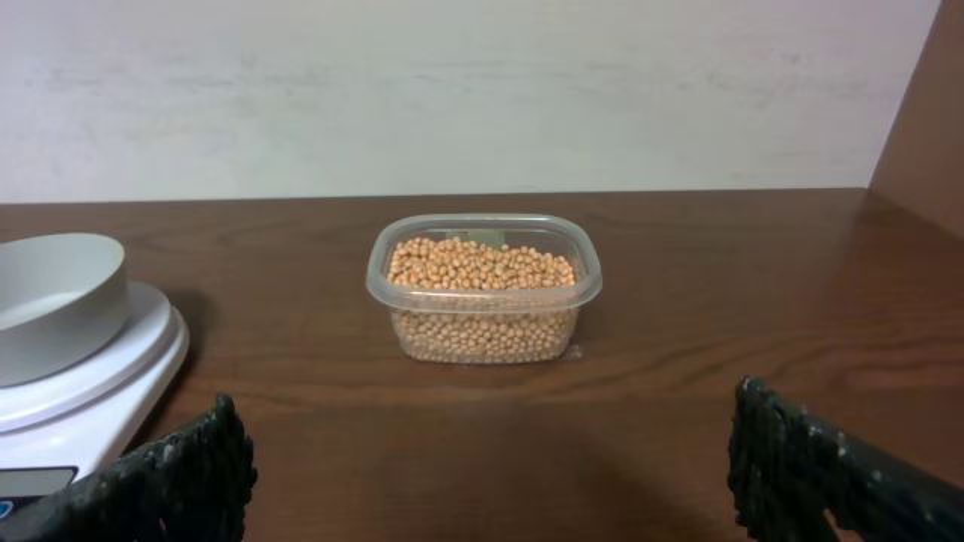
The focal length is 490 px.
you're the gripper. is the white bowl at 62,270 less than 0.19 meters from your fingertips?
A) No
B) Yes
A
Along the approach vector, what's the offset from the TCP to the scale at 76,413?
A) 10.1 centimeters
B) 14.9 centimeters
B
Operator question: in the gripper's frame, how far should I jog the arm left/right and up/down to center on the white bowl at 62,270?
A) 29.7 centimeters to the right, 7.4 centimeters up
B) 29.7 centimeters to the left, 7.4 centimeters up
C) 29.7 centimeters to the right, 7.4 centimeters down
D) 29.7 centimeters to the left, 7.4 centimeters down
D
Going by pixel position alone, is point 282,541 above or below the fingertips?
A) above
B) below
B
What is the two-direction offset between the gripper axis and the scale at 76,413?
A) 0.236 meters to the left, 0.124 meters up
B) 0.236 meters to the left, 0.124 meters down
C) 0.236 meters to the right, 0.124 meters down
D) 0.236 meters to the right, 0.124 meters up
B
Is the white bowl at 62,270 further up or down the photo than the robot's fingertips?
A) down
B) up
B
